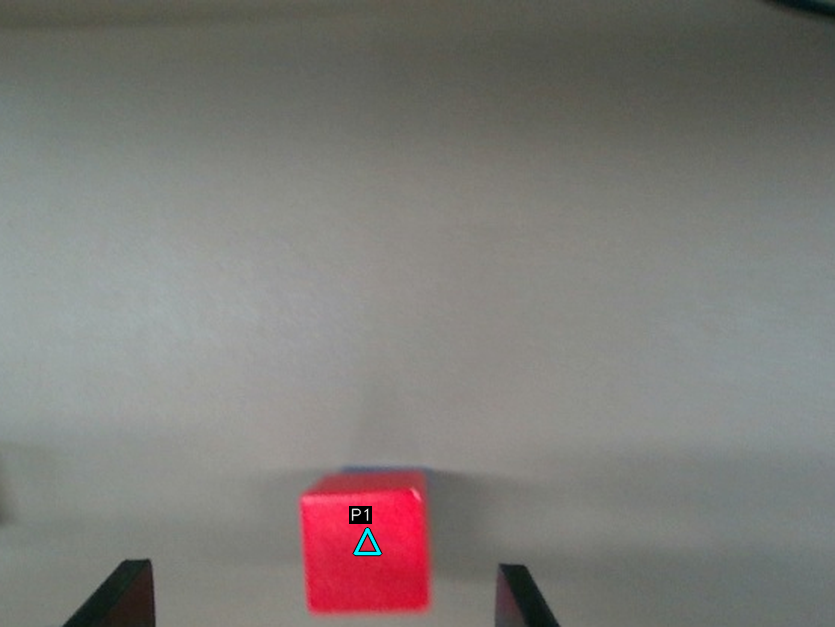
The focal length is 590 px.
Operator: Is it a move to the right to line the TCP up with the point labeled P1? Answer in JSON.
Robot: {"result": true}
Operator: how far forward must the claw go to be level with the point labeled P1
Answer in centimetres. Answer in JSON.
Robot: {"result_cm": 8.2}
